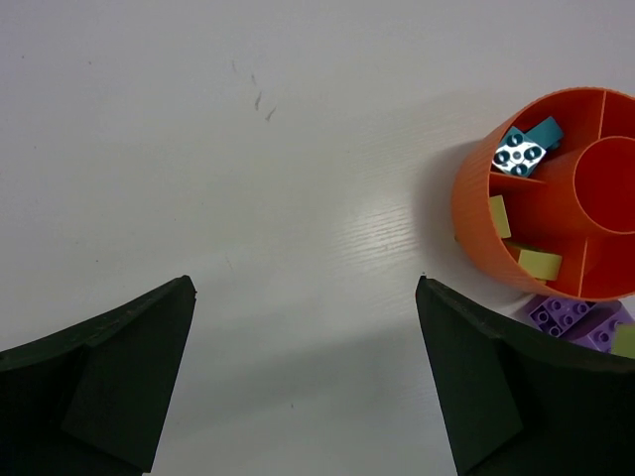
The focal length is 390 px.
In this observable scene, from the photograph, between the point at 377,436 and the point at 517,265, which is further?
the point at 377,436

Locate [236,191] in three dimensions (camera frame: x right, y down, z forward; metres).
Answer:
(-0.076, -0.042, 0.349)

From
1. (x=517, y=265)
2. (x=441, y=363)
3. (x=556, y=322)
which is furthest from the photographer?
(x=556, y=322)

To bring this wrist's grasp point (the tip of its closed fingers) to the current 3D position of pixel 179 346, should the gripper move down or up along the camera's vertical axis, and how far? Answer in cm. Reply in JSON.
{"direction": "down", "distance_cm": 1.9}

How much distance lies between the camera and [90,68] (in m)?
0.353

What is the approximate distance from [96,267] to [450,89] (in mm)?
360

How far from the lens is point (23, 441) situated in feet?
0.215

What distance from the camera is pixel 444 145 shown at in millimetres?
358

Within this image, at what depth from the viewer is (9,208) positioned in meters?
0.341

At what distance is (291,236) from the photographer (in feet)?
1.139

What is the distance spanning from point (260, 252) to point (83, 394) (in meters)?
0.265

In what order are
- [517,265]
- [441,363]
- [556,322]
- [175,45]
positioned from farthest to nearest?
[175,45], [556,322], [517,265], [441,363]

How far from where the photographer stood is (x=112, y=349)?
92 millimetres

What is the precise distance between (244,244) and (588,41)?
38.0 cm

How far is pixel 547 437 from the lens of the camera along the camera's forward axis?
0.218 ft

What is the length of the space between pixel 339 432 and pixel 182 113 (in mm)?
317

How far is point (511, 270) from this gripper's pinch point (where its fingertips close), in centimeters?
18.8

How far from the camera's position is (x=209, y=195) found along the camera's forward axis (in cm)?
34.8

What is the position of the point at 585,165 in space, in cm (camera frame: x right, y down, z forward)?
(19.5, -5.4, 28.3)

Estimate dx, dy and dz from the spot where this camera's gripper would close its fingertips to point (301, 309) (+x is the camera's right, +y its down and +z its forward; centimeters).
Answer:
(-1.1, 4.4, 19.4)

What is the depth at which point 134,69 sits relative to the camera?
0.354 metres

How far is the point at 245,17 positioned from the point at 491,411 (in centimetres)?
38.4

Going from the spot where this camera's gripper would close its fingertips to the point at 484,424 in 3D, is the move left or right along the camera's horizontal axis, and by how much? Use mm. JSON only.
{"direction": "right", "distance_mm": 45}

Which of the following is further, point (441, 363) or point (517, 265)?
point (517, 265)

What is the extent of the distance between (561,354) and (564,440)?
0.052 feet

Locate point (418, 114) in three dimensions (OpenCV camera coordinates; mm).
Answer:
(90, -115, 359)

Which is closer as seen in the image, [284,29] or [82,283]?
[82,283]
